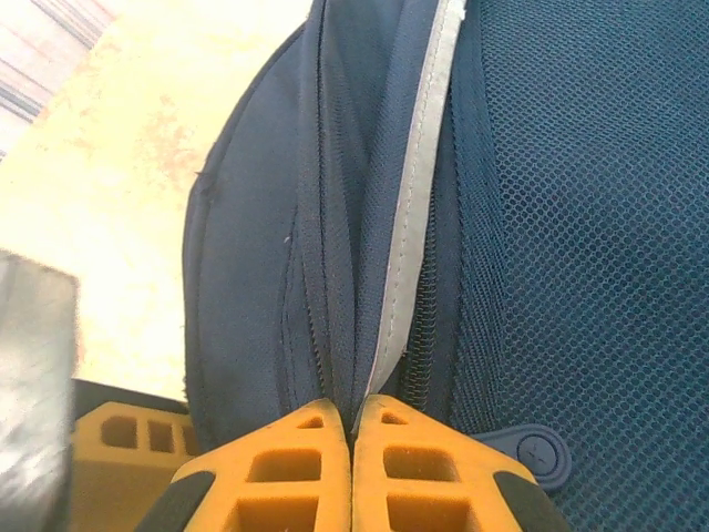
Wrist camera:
Query: How far back from the lens is the bag at pixel <532, 222>? (in centimeters)
Result: 12.1 cm.
Query: what is distance of pixel <340, 238> to the camera
(in centimeters)
Result: 10.2 cm.
Query: Tell me the distance from the camera to pixel <296, 374>. (in centimeters)
Result: 10.8 cm.
